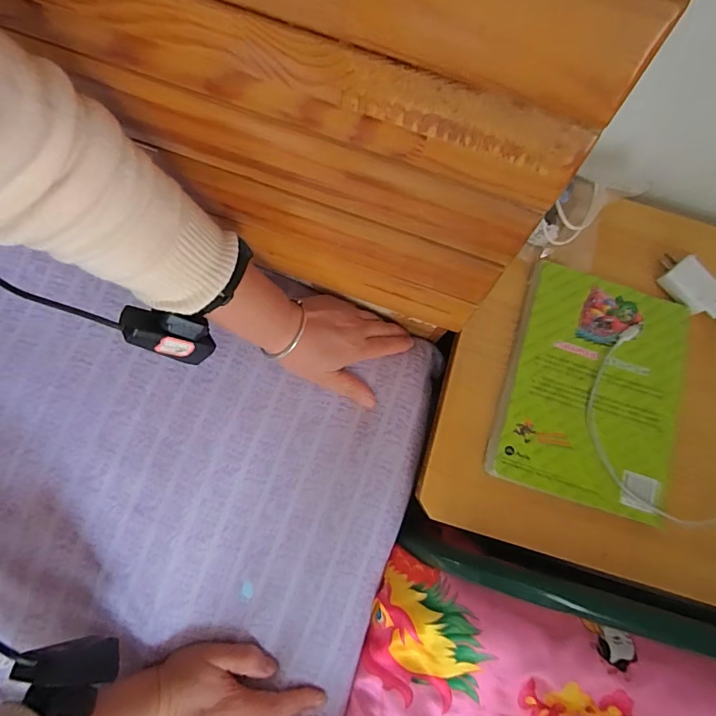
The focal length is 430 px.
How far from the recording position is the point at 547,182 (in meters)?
0.245

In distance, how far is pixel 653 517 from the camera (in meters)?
0.408

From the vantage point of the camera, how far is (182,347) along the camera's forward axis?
34.8 cm

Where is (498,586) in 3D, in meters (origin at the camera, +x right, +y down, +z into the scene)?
(0.121, 0.196, 0.372)

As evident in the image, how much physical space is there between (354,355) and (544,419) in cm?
19.3

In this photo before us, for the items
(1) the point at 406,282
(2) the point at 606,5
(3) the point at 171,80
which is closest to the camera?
(2) the point at 606,5

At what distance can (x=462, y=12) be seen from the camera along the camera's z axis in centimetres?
19.5

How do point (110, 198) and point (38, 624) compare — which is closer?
point (110, 198)

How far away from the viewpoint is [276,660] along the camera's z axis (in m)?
0.391

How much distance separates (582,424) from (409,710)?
11.99 inches

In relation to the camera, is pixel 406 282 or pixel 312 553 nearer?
pixel 406 282

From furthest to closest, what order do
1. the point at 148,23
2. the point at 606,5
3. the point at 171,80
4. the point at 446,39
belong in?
the point at 171,80
the point at 148,23
the point at 446,39
the point at 606,5

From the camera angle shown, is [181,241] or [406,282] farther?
[406,282]

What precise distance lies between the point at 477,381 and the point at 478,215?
0.195 m

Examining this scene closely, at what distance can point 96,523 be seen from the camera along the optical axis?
394mm

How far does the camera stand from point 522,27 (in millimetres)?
193

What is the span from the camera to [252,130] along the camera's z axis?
0.908ft

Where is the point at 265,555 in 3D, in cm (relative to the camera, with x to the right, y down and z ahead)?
(-8.6, 18.4, 40.4)

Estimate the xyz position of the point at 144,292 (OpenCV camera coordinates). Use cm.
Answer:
(-15.6, -4.8, 31.5)

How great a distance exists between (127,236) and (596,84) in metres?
0.263

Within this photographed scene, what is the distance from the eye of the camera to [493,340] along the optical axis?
441mm

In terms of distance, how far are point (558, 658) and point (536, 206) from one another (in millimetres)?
396
